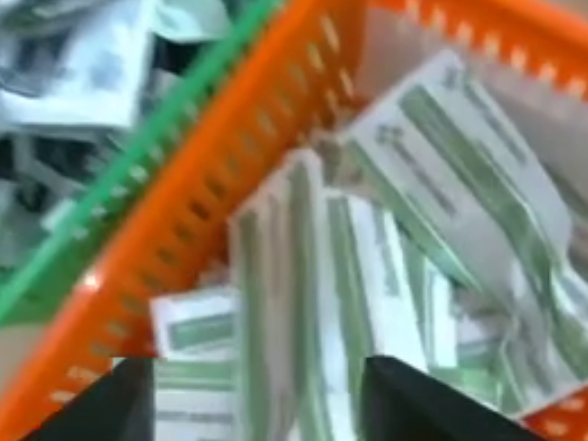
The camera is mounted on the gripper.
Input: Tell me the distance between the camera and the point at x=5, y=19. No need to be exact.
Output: 202 millimeters.
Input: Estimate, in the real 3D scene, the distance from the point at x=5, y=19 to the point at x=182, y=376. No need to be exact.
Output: Straight line: 116 millimeters.
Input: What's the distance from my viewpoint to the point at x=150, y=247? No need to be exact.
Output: Around 168 millimeters.
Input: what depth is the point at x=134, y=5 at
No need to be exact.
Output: It's about 201 millimeters away.
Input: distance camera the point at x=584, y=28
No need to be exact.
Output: Depth: 162 millimeters.
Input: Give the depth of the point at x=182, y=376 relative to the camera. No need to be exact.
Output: That's 159 millimeters.
